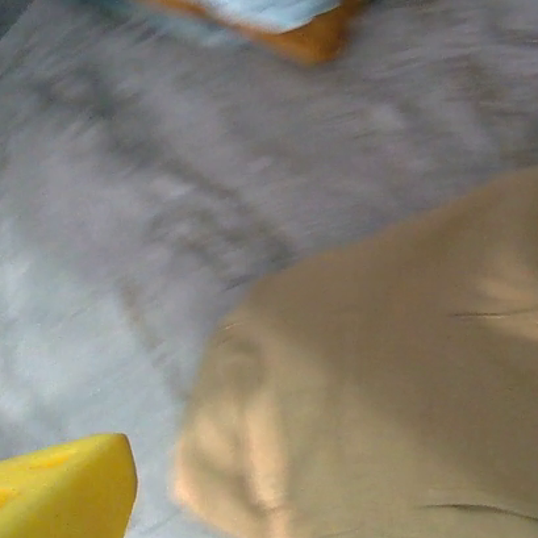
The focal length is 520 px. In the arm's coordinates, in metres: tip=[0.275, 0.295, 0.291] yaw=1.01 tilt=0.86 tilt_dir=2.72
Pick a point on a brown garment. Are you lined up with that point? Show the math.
Brown garment: at (392, 391)
Going straight down, the gripper lands at: (413, 472)
Gap right in the image ~ -0.009 m
Gap up in the image ~ 0.049 m
Image right, in the arm's axes = (cos(yaw), sin(yaw)) = (cos(1.01), sin(1.01)) = (0.532, 0.847)
Image up, in the arm's axes = (-sin(yaw), cos(yaw)) = (-0.847, 0.532)
Move = gap right * image right + gap up * image up = -0.009 * (0.532, 0.847) + 0.049 * (-0.847, 0.532) = (-0.046, 0.018) m
New position = tip + move = (0.275, 0.295) + (-0.046, 0.018) = (0.229, 0.313) m
Length of the move = sqrt((-0.046)**2 + 0.018**2) = 0.049 m
Lined up (within 0.02 m)? 0.049 >= 0.02, so no
